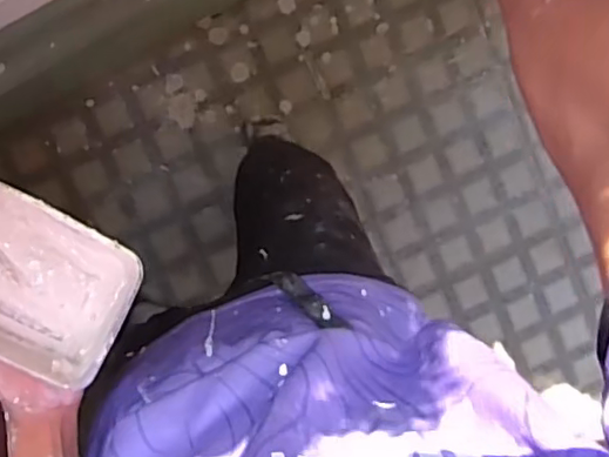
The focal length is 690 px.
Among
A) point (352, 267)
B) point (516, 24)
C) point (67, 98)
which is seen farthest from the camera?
point (67, 98)

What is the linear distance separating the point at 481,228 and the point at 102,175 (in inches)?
34.24

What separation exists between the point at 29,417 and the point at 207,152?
107.9cm

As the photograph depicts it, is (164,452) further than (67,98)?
No

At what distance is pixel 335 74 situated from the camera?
5.254 ft

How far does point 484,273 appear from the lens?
1691mm

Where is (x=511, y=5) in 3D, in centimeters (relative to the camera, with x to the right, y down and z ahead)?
(11.6, -12.9, 43.8)

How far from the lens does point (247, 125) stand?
5.038 feet

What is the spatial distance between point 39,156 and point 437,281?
3.094ft

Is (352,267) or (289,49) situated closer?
(352,267)

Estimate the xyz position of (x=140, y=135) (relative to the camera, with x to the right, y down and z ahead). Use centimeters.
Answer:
(-35.9, -20.2, 147.3)

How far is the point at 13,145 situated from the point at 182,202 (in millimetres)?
383

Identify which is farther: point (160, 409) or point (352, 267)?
point (352, 267)

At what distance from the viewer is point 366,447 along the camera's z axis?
1.283 feet

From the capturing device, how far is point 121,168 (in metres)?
1.46

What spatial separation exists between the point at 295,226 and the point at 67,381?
345mm

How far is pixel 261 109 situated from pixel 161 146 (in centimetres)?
23.4

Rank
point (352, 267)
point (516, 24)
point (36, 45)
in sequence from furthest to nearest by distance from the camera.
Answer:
point (36, 45) > point (352, 267) > point (516, 24)

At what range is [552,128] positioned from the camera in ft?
1.45

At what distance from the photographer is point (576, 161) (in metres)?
0.43

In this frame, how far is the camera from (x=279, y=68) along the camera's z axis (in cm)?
155.4

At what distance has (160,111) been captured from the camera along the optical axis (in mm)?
1487

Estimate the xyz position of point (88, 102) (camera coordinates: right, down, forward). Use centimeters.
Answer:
(-46.8, -27.3, 145.4)
